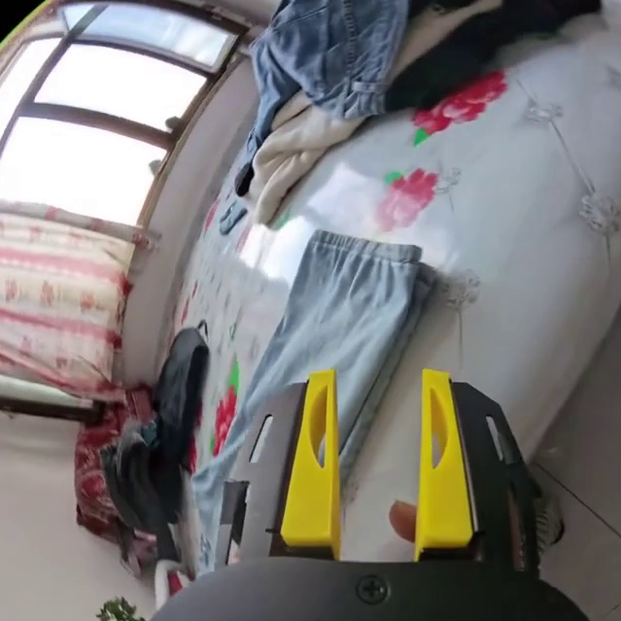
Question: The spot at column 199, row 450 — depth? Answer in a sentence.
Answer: The camera depth at the spot at column 199, row 450 is 87.8 cm.

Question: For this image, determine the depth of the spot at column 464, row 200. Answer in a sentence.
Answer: The camera depth at the spot at column 464, row 200 is 27.8 cm.

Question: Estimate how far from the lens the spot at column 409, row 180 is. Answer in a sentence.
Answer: The range from the camera to the spot at column 409, row 180 is 36.5 cm.

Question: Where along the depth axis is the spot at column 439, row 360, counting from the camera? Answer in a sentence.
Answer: Relative to the camera, the spot at column 439, row 360 sits at a depth of 24.3 cm.

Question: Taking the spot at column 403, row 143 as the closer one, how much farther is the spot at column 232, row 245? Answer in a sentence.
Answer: The spot at column 232, row 245 is more remote from the camera than the spot at column 403, row 143 by 66.0 cm.

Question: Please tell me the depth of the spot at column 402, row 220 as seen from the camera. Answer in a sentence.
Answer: The depth of the spot at column 402, row 220 is 35.0 cm.

